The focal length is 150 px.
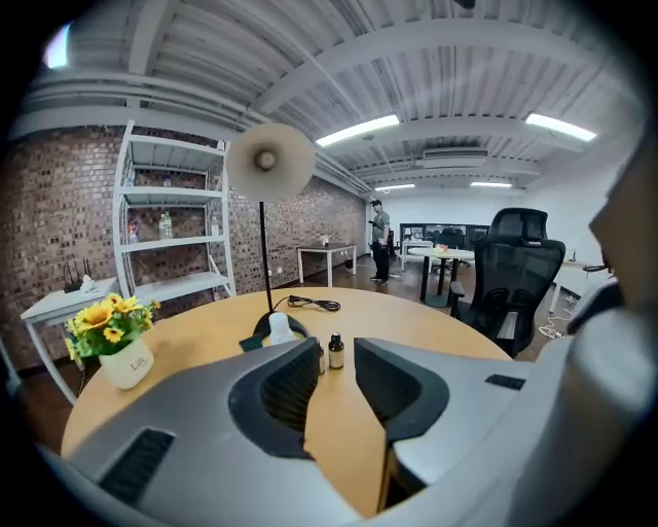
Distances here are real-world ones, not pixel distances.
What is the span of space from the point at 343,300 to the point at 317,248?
7.381ft

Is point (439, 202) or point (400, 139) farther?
point (439, 202)

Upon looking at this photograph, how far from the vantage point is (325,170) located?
3.591m

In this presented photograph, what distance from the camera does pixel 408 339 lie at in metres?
0.351

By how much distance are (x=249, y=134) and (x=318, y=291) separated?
635 mm

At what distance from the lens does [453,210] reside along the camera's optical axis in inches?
162.51

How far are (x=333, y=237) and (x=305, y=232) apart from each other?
3.704 ft

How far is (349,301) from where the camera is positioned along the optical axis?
59.9cm

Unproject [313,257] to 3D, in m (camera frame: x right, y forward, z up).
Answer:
(-0.437, 3.504, 0.021)

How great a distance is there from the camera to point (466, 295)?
209.1cm

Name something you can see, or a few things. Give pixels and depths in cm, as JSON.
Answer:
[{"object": "white bottle", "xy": [279, 328], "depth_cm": 22.0}]

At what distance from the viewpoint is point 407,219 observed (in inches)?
196.71

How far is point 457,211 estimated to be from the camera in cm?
408.1

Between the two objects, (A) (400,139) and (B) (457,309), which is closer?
(B) (457,309)

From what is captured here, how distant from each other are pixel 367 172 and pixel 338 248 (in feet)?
9.071

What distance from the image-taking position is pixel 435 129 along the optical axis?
1814mm

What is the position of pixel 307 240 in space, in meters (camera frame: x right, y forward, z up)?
(-0.529, 3.332, 0.401)

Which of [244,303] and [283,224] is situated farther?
[283,224]
